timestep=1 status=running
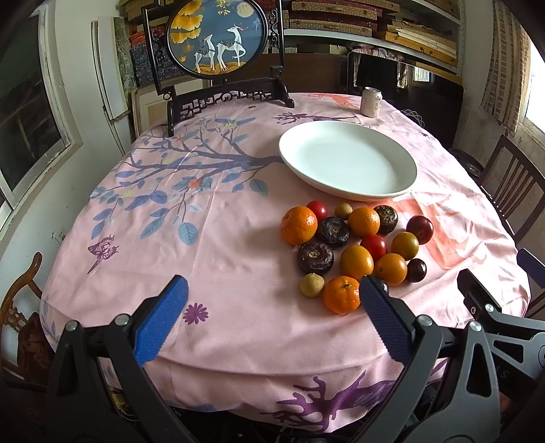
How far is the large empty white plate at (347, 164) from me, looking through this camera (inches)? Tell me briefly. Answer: About 13.8 inches.
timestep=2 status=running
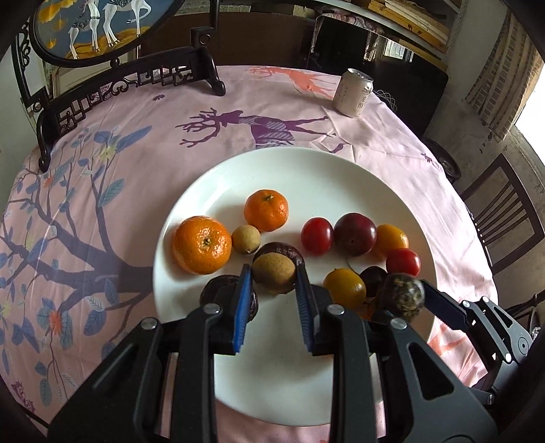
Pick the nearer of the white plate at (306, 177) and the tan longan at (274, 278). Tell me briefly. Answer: the tan longan
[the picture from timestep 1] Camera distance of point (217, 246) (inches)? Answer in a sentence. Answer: Point (217, 246) sits about 9.8 inches away.
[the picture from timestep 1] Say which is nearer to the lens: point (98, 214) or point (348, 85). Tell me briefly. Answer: Going with point (98, 214).
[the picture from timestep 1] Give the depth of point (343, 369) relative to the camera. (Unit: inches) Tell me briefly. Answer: 5.2 inches, roughly.
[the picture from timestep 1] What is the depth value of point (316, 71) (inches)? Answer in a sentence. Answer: I'd say 41.0 inches.
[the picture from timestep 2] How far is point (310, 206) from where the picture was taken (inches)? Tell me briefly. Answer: Estimated at 8.3 inches.
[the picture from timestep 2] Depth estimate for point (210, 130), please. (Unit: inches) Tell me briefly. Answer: Looks like 10.3 inches.
